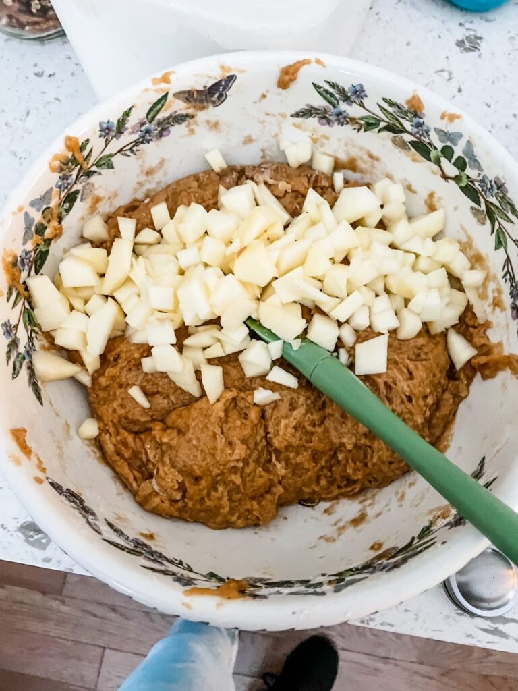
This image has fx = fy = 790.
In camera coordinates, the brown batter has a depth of 36.8cm.
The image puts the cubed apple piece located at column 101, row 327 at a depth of 37.3cm.
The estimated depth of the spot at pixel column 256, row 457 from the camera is 36.8cm.
